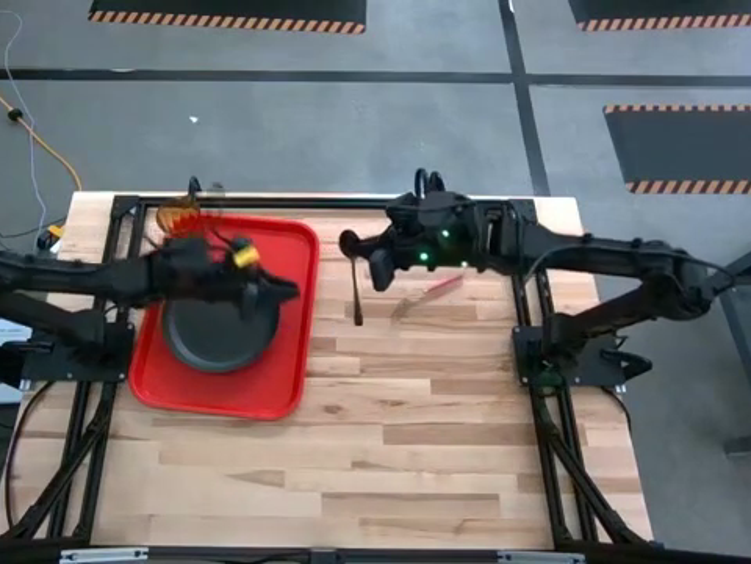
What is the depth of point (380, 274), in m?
0.715
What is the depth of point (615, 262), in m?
0.650
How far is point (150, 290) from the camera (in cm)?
75.9
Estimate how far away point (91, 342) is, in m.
0.894
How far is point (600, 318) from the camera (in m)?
0.815
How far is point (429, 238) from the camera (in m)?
0.733
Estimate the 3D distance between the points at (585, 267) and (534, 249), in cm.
7.5
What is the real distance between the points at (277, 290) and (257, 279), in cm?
6.3
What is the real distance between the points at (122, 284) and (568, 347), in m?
0.763
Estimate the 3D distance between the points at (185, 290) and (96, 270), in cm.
13.2
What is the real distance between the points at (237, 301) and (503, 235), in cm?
41.2
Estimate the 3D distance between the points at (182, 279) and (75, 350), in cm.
32.6
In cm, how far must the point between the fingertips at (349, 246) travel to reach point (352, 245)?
1.3
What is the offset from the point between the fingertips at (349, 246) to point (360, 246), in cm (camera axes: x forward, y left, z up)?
-2.4, -1.6, -0.2
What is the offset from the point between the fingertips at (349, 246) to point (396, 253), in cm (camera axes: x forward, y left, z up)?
-7.0, -6.6, -1.4
